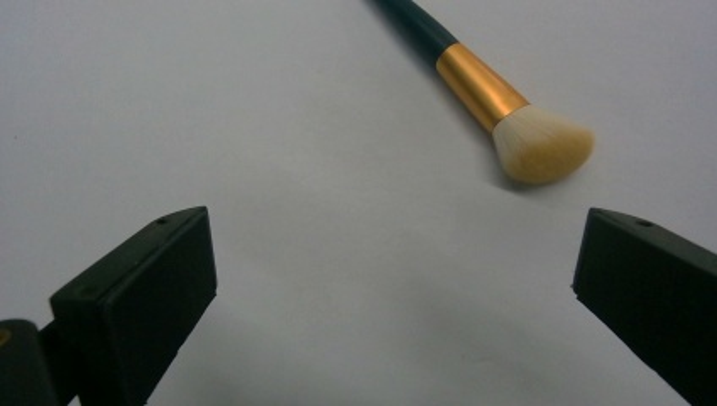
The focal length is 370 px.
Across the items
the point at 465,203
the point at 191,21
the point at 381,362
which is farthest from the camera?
the point at 191,21

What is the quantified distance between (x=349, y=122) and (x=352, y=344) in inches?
4.03

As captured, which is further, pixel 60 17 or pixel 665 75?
pixel 60 17

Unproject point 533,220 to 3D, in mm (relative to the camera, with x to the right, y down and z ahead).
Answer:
(74, 8, 154)

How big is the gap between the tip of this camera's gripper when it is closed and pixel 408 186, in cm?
5.7

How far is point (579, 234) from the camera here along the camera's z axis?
151mm

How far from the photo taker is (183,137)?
187mm

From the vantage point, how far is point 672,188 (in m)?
0.154

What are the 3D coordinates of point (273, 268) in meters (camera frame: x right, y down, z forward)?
(-0.036, 0.028, 0.157)

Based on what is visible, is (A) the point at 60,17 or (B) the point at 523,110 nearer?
(B) the point at 523,110

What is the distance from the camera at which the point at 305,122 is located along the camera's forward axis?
0.184 metres

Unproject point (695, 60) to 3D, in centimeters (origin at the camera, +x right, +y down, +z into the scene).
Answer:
(16.4, -6.9, 17.8)

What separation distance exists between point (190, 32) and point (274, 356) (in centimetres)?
18.9

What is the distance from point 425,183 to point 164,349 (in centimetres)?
12.2

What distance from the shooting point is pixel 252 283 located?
15.5 centimetres

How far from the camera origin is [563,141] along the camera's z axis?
0.465 ft

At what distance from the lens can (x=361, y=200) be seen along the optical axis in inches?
6.50

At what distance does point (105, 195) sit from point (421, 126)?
0.516 feet

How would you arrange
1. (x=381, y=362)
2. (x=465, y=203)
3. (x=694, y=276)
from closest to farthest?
1. (x=694, y=276)
2. (x=381, y=362)
3. (x=465, y=203)

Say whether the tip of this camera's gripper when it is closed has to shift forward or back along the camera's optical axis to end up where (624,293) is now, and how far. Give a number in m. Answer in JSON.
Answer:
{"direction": "back", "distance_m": 0.035}

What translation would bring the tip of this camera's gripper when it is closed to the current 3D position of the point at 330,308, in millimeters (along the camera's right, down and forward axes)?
(-20, 36, 36)

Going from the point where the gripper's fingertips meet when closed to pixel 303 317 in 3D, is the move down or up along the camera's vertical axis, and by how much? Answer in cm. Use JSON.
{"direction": "down", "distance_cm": 4.0}

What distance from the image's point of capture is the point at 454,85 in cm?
17.3

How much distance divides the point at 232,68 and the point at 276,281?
0.403ft

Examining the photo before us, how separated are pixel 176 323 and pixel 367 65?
0.527 ft

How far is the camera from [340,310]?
0.147m

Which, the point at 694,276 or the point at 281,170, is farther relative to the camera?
the point at 281,170
